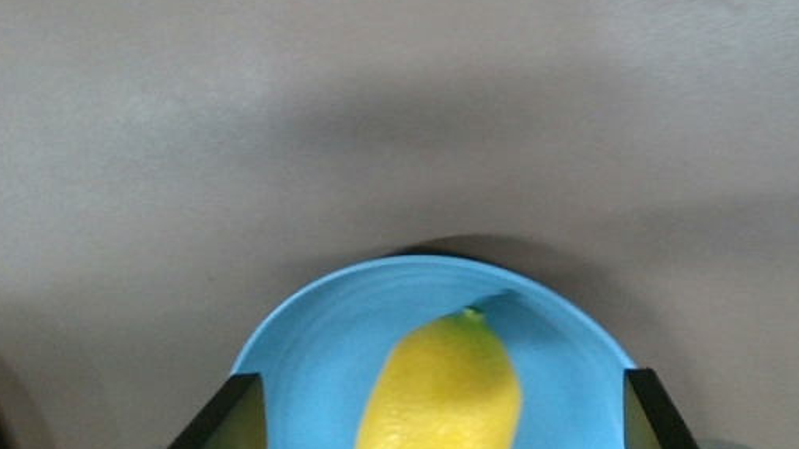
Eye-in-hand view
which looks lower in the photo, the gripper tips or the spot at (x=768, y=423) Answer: The spot at (x=768, y=423).
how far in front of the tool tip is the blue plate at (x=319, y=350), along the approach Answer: 10.5 centimetres.
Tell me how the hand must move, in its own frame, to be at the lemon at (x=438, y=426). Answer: Left by 0.5 centimetres, down by 4.0 centimetres, forward by 4.5 centimetres.
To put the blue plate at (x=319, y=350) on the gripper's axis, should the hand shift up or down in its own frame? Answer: Down.
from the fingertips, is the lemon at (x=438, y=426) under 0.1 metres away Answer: Yep.
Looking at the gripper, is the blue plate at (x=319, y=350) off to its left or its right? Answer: Left.
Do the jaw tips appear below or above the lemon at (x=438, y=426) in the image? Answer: Above.
